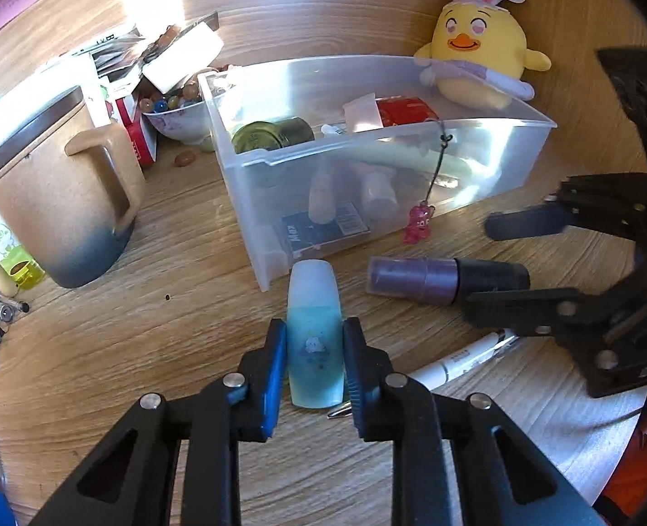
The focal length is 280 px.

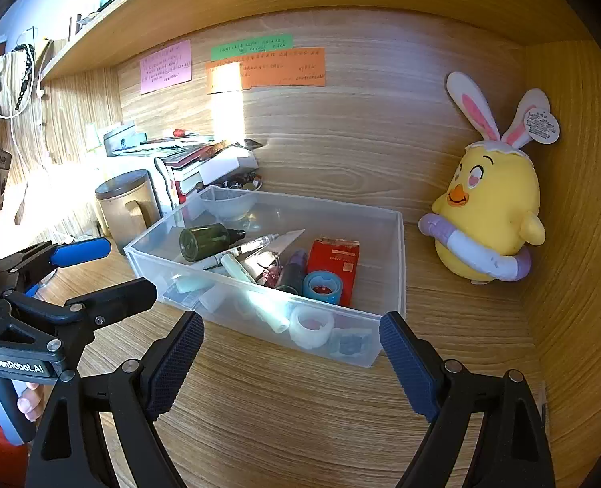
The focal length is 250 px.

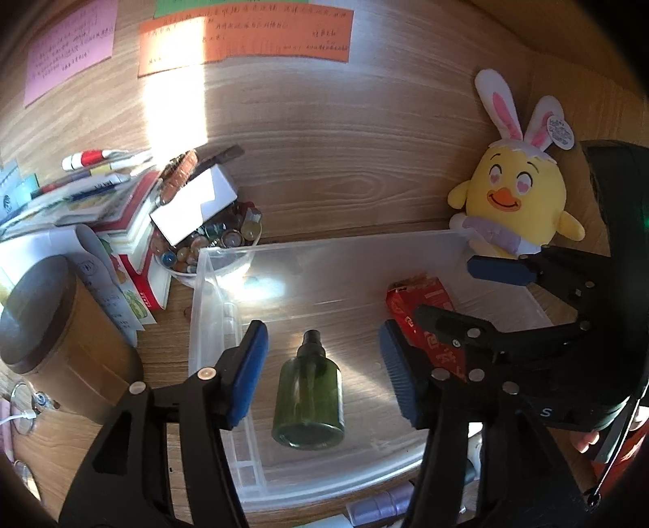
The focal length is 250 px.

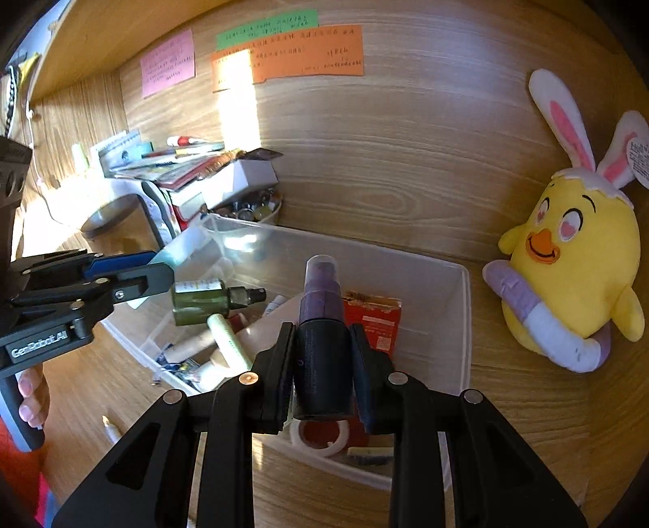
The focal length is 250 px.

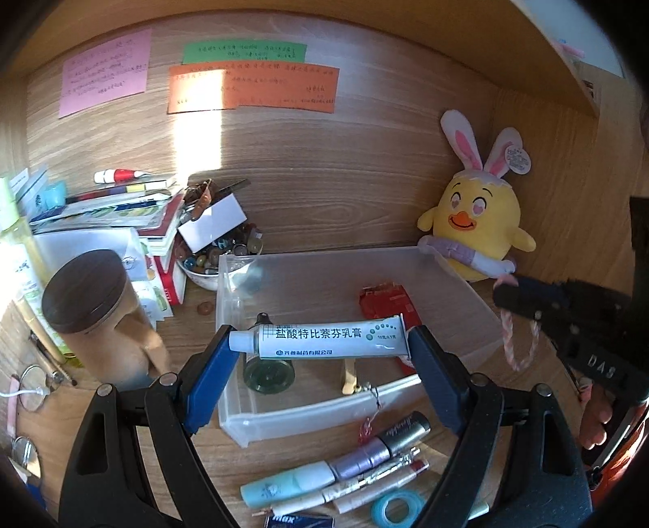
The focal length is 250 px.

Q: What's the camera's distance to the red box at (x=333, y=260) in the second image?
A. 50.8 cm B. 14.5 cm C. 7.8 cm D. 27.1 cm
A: D
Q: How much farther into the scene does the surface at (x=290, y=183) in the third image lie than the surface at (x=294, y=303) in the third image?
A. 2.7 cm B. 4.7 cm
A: B
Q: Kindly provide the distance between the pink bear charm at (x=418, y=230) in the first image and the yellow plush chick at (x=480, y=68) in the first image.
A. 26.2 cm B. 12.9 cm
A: A
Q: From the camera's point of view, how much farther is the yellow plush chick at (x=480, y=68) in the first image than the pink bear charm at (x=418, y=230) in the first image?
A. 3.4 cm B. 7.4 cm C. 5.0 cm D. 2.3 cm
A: B
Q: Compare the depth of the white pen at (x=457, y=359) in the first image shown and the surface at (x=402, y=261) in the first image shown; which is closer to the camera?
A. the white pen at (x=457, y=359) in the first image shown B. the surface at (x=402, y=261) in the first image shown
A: A
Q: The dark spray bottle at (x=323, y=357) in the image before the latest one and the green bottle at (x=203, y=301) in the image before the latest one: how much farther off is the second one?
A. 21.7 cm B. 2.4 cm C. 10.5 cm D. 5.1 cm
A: C
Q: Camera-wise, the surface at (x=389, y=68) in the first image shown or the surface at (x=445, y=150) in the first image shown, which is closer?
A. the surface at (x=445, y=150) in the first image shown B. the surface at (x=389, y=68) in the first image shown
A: A
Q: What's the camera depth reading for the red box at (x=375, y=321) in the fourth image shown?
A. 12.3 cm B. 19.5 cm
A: B
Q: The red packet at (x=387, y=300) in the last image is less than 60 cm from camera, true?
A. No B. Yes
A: B
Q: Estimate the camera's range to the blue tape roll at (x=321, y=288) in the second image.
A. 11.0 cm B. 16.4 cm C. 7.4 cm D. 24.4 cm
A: D
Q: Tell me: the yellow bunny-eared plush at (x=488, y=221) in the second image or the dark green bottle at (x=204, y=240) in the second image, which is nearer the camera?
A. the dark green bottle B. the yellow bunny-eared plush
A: B
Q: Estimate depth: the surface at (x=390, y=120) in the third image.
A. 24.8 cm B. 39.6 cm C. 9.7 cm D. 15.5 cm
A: A
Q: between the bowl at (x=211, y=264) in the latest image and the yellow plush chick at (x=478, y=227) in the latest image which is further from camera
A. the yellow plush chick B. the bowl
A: A
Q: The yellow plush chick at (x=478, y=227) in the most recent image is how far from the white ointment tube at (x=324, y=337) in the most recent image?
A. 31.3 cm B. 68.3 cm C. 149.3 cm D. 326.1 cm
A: A
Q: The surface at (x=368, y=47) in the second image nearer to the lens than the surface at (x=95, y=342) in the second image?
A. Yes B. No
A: B
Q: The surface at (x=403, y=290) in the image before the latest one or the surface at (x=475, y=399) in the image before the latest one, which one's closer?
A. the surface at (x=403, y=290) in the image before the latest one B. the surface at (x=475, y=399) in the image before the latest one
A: B
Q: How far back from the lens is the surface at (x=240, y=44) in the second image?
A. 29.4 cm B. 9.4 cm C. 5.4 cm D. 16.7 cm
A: A
